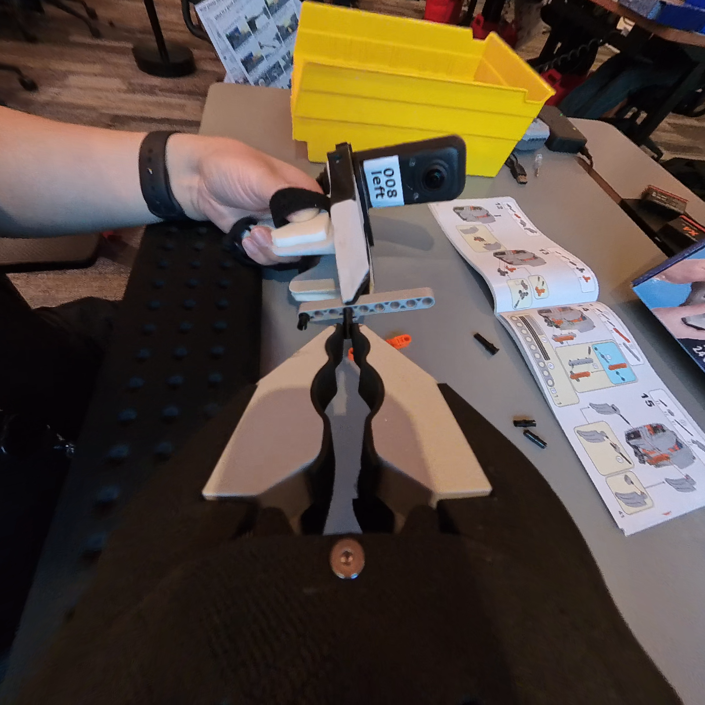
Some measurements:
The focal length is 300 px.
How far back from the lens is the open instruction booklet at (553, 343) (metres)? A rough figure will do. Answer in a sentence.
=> From the viewpoint of this photo, the open instruction booklet at (553, 343) is 0.26 m away.
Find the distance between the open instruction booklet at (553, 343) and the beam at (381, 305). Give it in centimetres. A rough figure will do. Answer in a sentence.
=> The distance of the open instruction booklet at (553, 343) from the beam at (381, 305) is about 20 cm.
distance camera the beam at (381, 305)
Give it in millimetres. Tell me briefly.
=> The beam at (381, 305) is at a depth of 156 mm.
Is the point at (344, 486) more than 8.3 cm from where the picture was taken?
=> Yes.
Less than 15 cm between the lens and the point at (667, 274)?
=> No.
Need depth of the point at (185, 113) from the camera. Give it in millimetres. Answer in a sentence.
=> The estimated depth of the point at (185, 113) from the camera is 1789 mm.
